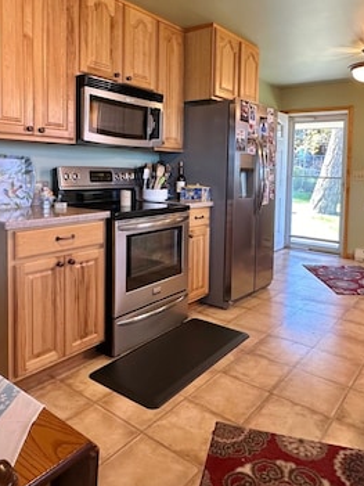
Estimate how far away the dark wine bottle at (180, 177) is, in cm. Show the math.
Edge pixels: (181, 160), (180, 200)
True span ≈ 35.1 cm
Span in the image = √((181 − 180)² + (200 − 160)²) = 40 px
Focal length ≈ 390 px
Distance = focal length × true span ÷ span in the image = 390 × 35.1 ÷ 40 = 342.2 cm
